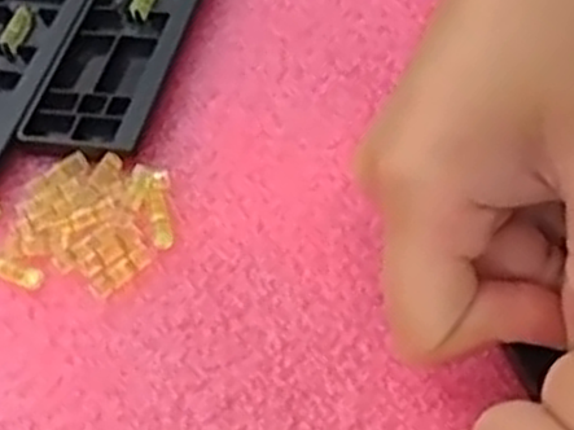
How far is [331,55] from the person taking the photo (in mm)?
354

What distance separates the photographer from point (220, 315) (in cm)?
28.7

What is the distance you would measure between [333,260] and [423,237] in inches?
2.36

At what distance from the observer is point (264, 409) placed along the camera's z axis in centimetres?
26.6

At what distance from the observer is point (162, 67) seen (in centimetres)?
34.4

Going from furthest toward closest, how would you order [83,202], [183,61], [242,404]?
[183,61] → [83,202] → [242,404]

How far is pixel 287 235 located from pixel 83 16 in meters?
0.127

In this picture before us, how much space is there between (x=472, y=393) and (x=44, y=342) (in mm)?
120

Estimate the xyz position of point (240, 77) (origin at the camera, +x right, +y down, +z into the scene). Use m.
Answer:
(-0.017, -0.049, 0.351)

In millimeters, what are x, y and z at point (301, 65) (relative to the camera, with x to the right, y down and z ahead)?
(5, -53, 352)

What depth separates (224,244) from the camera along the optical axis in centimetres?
30.3

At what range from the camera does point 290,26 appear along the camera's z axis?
14.43 inches

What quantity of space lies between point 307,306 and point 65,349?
0.227ft

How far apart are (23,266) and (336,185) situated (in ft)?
0.322

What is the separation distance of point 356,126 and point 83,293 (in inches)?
4.15

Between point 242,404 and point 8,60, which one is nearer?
point 242,404

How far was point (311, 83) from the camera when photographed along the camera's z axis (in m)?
0.346

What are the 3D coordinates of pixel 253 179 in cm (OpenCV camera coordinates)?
(-1.1, -1.2, 32.0)

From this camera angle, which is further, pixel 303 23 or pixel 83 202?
pixel 303 23

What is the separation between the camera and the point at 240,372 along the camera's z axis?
0.898ft

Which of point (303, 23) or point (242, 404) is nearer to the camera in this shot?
point (242, 404)

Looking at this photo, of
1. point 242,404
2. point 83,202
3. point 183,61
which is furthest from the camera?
point 183,61

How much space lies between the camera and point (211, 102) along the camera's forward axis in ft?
1.129
